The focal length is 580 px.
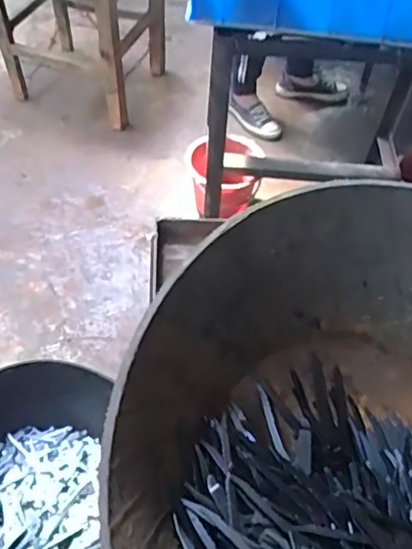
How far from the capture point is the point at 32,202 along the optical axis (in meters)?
1.787

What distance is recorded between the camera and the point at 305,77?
2100 millimetres

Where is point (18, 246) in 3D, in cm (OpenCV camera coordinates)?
(-51.5, -7.5, 162.1)

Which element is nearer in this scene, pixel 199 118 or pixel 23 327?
pixel 23 327

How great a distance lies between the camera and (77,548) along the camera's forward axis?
1065 millimetres

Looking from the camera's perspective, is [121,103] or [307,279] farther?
[121,103]

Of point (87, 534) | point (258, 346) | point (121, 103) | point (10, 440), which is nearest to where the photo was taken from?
point (258, 346)

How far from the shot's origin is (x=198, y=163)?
1646 mm

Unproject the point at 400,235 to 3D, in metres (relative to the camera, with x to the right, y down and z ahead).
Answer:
(0.171, -0.034, 0.512)

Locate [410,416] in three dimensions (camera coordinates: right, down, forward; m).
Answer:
(0.212, 0.148, 0.592)

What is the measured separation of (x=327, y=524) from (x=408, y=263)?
241 millimetres

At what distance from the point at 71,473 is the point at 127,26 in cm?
146.2

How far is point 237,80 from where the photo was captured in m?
1.837

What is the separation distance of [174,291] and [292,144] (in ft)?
5.583

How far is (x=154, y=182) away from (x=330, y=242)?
1.354 m

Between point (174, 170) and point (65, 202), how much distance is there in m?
0.349

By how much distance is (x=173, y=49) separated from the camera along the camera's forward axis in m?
2.357

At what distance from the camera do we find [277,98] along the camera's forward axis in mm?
2237

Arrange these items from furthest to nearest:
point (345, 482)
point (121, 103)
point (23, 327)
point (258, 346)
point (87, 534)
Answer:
point (121, 103), point (23, 327), point (87, 534), point (258, 346), point (345, 482)

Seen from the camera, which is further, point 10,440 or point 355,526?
point 10,440

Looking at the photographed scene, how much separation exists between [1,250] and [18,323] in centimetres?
26.3

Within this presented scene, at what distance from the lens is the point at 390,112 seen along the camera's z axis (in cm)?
161.4

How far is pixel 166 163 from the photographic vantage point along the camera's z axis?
193.2cm
